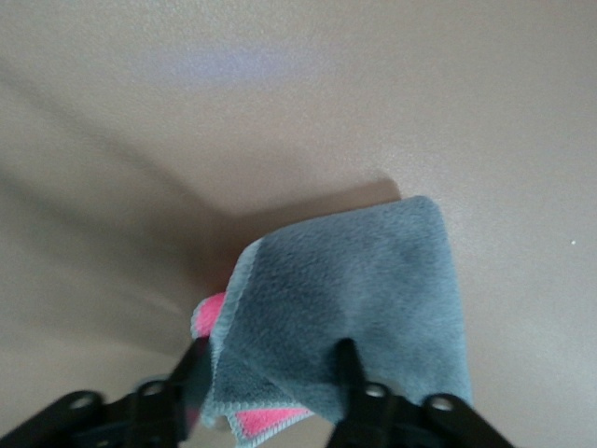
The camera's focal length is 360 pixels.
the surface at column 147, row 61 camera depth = 5in.
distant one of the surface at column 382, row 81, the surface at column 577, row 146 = The surface at column 577, row 146.
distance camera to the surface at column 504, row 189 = 7in.
